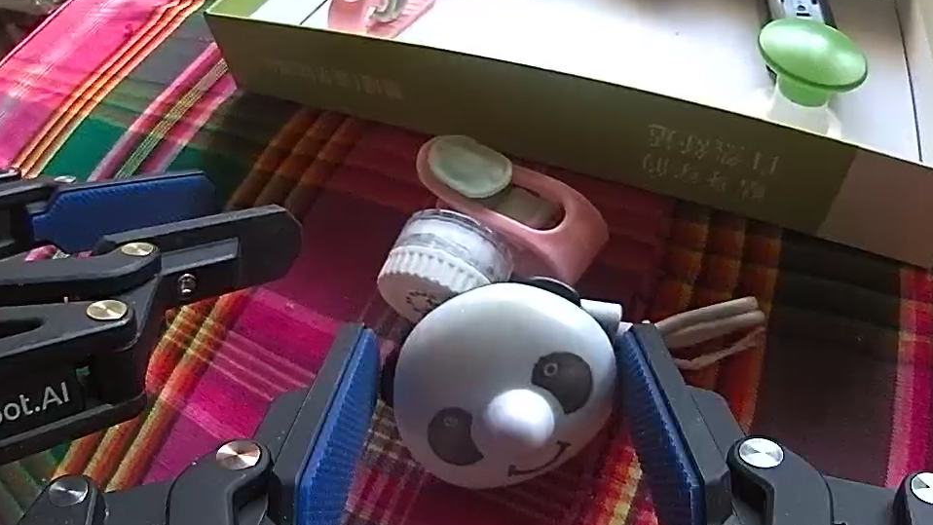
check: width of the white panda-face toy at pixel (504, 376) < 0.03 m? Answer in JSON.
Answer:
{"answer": false}
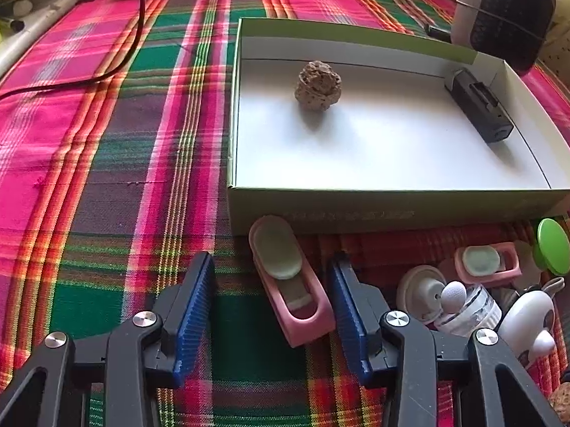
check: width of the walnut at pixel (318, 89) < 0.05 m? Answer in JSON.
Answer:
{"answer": true}
